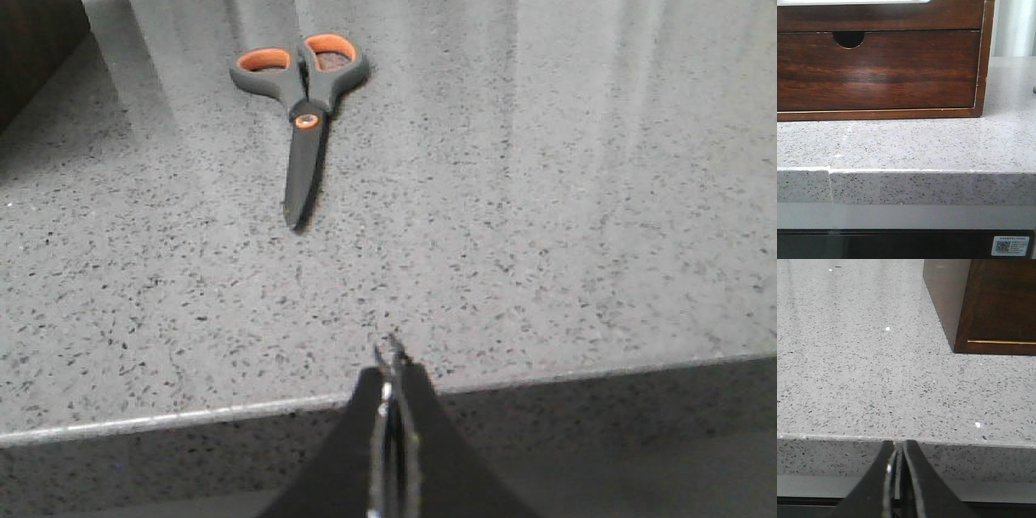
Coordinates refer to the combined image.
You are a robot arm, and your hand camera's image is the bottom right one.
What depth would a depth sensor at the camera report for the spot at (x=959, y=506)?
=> 0.067m
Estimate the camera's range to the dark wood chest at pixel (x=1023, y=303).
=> 0.252m
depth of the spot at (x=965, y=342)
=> 0.273m
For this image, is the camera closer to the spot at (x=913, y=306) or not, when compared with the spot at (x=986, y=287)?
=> No
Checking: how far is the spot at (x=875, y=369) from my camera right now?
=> 0.250m
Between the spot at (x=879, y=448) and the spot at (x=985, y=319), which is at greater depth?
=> The spot at (x=985, y=319)
